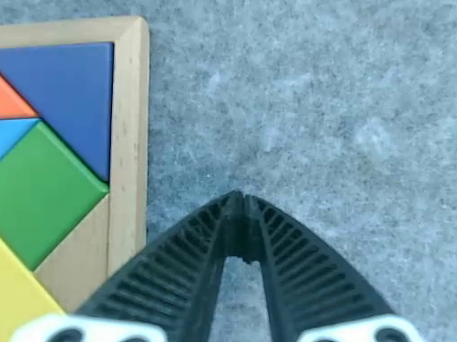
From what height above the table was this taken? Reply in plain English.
It's 5 in up.

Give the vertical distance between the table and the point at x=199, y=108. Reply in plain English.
Its height is 0 in.

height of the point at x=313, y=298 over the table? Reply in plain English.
Its height is 2 in.

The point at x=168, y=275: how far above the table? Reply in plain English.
It's 2 in up.

